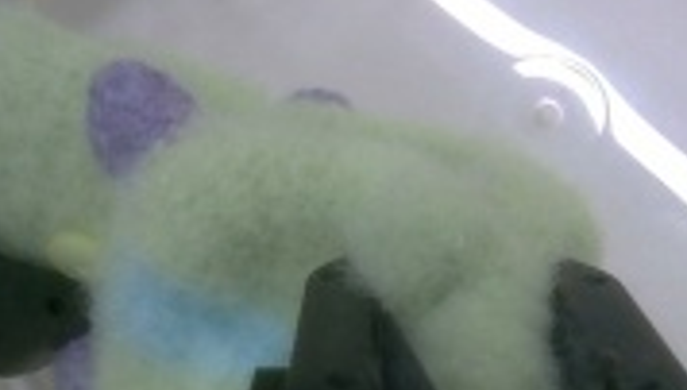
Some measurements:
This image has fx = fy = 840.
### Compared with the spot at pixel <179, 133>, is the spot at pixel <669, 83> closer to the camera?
no

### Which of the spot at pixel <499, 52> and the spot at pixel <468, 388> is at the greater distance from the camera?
the spot at pixel <499, 52>

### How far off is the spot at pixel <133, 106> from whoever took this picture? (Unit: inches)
4.3 inches

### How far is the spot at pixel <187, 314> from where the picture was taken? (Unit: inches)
4.0 inches

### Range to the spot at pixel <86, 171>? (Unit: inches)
4.4 inches

